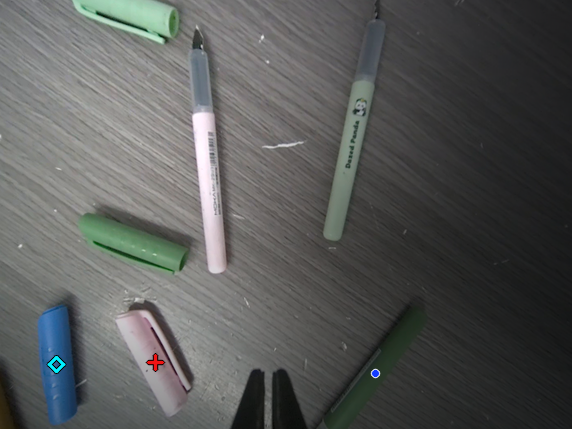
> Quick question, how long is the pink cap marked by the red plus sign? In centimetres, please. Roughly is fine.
6 centimetres
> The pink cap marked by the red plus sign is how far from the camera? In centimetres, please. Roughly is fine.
15 centimetres
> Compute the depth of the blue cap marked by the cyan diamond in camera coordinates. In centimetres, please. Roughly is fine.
15 centimetres
